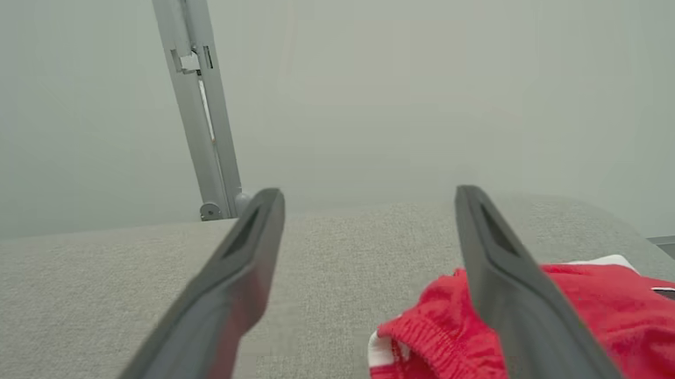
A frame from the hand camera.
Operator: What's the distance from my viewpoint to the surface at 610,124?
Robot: 72.0cm
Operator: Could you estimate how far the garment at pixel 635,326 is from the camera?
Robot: 19.3cm
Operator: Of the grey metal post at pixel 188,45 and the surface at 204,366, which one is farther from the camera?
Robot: the grey metal post at pixel 188,45
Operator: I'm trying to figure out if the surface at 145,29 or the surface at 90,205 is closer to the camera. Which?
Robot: the surface at 145,29
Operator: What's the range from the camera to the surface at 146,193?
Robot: 76.1cm
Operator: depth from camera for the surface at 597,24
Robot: 64.4cm
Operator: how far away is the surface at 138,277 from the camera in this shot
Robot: 37.7cm
